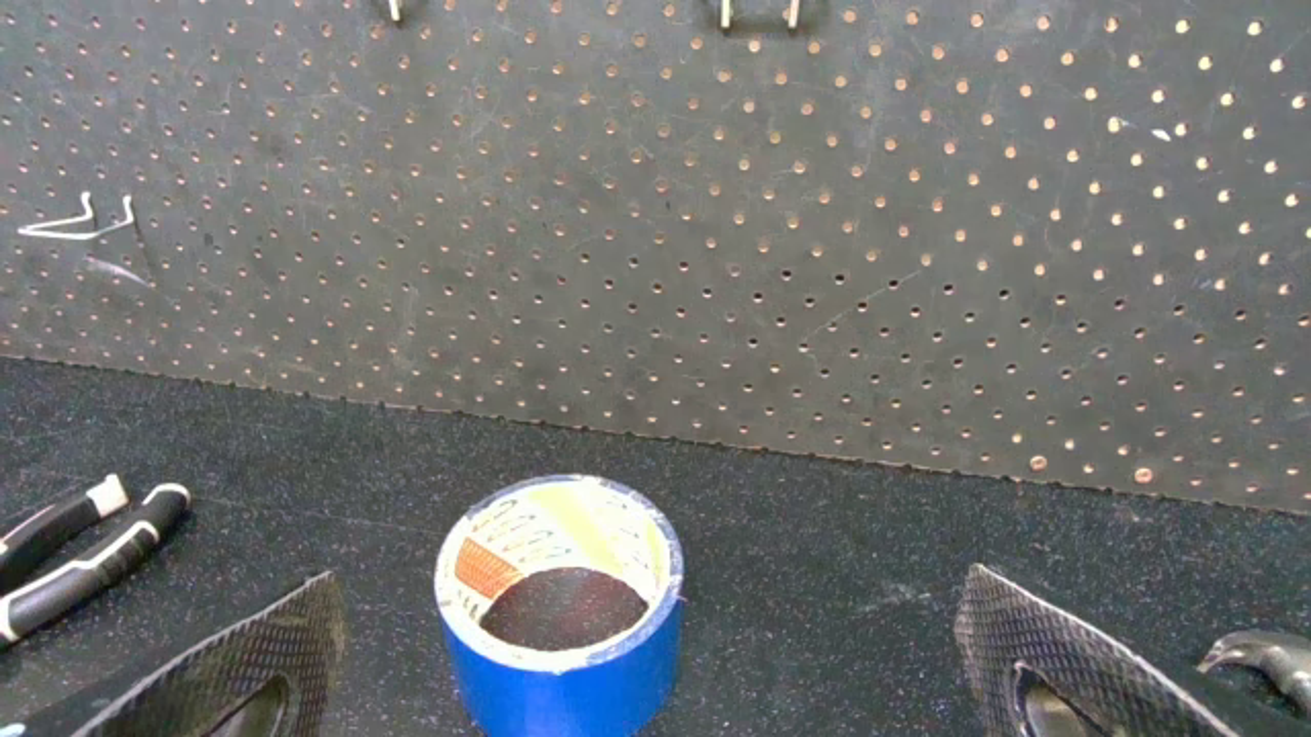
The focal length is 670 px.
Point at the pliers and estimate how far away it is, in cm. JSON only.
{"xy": [37, 600], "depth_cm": 26.6}
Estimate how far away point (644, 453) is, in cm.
37.3
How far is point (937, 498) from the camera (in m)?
0.332
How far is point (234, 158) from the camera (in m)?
0.367
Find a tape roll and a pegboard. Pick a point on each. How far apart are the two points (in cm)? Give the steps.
Tape roll: pixel (554, 523), depth ≈ 27.1 cm
Pegboard: pixel (904, 234), depth ≈ 30.8 cm
Offset in the image plane ≈ 20.0 cm
Depth offset = 30.8 - 27.1 = 3.7 cm
Distance = √(offset in the image plane² + depth offset²) = √(20.0² + 3.7²) = 20.3 cm
